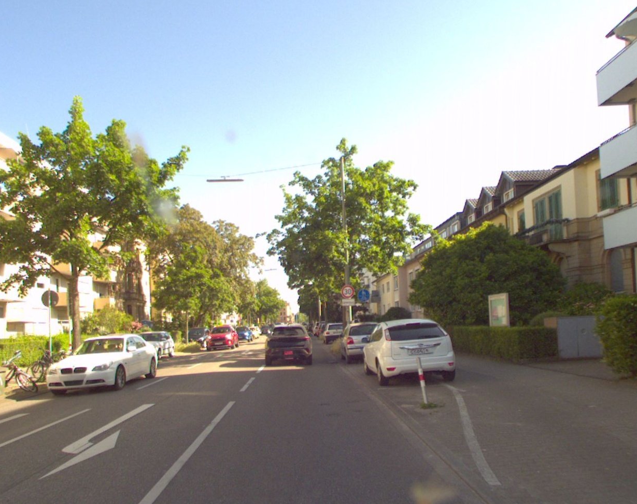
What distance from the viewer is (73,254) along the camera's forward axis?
51.5 ft

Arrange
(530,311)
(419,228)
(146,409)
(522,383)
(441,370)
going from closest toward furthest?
(146,409)
(522,383)
(441,370)
(530,311)
(419,228)

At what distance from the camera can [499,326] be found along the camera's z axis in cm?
1589

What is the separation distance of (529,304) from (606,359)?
375 inches

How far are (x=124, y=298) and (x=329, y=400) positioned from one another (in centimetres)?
5108

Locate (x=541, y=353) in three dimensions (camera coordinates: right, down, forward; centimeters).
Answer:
(617, 279, 1383)

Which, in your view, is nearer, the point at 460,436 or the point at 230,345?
the point at 460,436

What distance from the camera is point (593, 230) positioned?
23032 mm

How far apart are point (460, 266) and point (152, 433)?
16050 millimetres

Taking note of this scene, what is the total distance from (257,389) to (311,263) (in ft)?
45.2

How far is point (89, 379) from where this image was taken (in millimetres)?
12109

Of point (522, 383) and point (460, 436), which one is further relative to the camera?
point (522, 383)

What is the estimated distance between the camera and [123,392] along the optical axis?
12014 millimetres

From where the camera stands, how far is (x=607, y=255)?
2221 centimetres

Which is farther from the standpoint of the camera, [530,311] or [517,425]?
[530,311]

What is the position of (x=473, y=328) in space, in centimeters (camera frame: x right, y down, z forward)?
(534, 262, 1721)

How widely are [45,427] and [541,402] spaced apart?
810cm

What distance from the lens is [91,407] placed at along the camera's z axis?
990cm

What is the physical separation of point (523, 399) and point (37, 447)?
7431 millimetres

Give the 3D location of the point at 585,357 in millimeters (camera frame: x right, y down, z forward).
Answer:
(7342, 2884, 13765)

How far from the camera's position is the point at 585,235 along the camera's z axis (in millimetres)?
22940

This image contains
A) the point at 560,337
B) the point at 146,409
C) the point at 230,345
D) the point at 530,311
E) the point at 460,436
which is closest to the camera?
the point at 460,436

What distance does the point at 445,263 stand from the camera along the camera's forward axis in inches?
849
